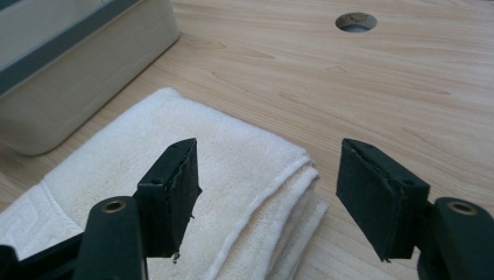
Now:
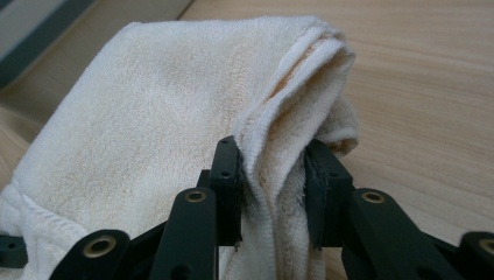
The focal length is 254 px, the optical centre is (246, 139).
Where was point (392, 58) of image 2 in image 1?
[329, 124]
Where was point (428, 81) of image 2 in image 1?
hidden
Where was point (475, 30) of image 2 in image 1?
[386, 112]
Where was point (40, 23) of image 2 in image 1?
[30, 52]
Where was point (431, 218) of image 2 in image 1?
[344, 253]
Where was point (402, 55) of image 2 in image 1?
[336, 122]
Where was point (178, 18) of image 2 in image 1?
[158, 57]
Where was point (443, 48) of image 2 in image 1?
[364, 121]
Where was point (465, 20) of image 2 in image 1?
[380, 103]
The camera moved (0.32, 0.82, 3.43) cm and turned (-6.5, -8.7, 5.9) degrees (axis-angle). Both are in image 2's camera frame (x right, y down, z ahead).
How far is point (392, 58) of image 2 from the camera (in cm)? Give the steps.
Match in image 1: (329, 124)
Lens distortion: small
Corrected for the turn = (329, 124) rotated by (6.5, 8.7, -5.9) degrees = (372, 82)
Disparity in y = 82 - 58 = 24 px
Pixels from centre = 82 - 139 = -57 px
Depth = (focal length × move down - pixels from centre × move ahead) / disparity = (254 × 0.82 - (-57) × 3.43) / 24 = (208.28 - (-195.51)) / 24 = 403.79 / 24 = 16.8 cm
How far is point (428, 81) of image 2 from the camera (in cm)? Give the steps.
Match in image 1: hidden, so can't triangulate
Estimated depth ≈ 15.7 cm
